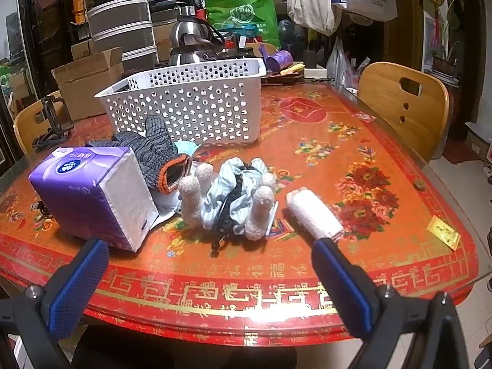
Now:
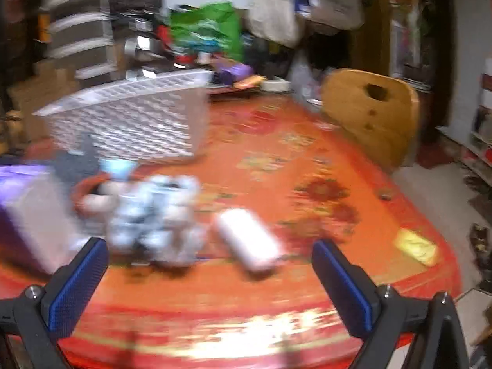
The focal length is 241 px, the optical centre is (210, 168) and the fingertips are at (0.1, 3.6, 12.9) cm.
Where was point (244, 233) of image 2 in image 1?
[313, 211]
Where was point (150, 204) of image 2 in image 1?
[235, 184]
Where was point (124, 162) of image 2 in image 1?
[186, 144]
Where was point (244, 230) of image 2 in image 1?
[313, 208]
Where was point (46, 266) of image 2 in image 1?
[127, 243]
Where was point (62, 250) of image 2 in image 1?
[143, 228]
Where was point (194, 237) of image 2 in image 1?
[271, 214]
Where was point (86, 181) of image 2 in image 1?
[171, 162]
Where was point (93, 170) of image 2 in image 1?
[165, 151]
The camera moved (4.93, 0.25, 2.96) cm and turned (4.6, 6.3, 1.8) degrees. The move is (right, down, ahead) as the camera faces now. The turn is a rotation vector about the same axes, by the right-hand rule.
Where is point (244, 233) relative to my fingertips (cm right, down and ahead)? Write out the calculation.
Match in image 1: (313, 211)
Lens distortion: too large to triangulate
Depth ≈ 20.2 cm
Right of the camera ≈ 2.9 cm
Down from the camera ≈ 5.6 cm
Offset = (right, down, depth) − fingertips = (2.9, 5.6, 20.2) − (0.1, 3.6, 12.9) = (2.8, 2.0, 7.3) cm
Between the fingers? no
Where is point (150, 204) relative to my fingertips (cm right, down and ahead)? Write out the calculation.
Match in image 1: (235, 184)
Lens distortion: small
Corrected for the turn = (235, 184) rotated by (-4.6, -6.3, -1.8) degrees = (209, 203)
Shift in x = 209 − 150 = 59 px
Pixels from centre = 209 − 210 = -1 px
Depth = (focal length × move right − pixels from centre × move ahead) / shift = (241 × 4.93 − (-1) × 2.96) / 59 = (1188.13 − (-2.96)) / 59 = 1191.09 / 59 = 20.2 cm
Right of the camera = (x − centre x) × depth / focal length = (150 − 210) × 20.2 / 241 = -5.0 cm
Down from the camera = (y − centre y) × depth / focal length = (204 − 168) × 20.2 / 241 = 3.0 cm
Offset = (right, down, depth) − fingertips = (-5.0, 3.0, 20.2) − (0.1, 3.6, 12.9) = (-5.1, -0.6, 7.3) cm
Between the fingers? no
